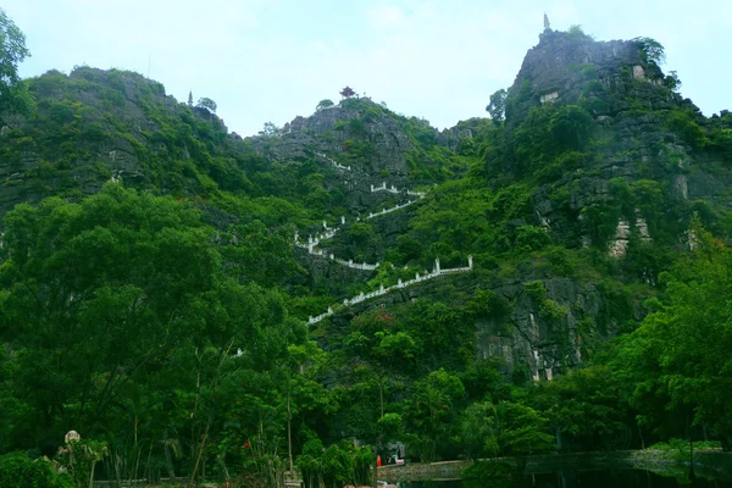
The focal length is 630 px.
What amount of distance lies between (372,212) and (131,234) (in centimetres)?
4456

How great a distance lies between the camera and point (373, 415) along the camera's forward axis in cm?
3092

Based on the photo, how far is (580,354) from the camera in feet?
119

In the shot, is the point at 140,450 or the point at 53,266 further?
the point at 140,450

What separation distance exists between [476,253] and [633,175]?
13146 mm

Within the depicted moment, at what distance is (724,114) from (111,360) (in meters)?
58.7

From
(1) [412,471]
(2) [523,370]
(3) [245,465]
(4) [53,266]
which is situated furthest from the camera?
(2) [523,370]

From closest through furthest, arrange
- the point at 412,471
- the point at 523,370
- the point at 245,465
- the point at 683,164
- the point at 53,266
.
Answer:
the point at 53,266 < the point at 245,465 < the point at 412,471 < the point at 523,370 < the point at 683,164

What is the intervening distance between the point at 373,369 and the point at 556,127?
2887 centimetres

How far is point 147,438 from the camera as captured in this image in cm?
2203

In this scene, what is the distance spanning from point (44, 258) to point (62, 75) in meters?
57.3

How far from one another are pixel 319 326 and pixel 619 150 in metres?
27.7

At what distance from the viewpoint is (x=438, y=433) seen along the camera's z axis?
2983cm

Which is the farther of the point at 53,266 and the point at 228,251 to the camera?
the point at 228,251

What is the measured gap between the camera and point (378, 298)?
39219 millimetres

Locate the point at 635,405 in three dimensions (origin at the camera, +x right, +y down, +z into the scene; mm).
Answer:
(10891, 6544, 25562)

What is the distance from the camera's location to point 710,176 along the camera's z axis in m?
47.0

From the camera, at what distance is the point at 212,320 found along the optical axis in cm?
1700

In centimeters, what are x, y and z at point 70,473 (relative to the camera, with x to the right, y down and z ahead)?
(-666, 518, 1421)

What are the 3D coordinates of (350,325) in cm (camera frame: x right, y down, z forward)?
(-89, 475, 3700)

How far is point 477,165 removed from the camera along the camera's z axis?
61.7 m

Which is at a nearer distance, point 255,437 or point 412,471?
point 255,437

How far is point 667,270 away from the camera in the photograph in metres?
40.3
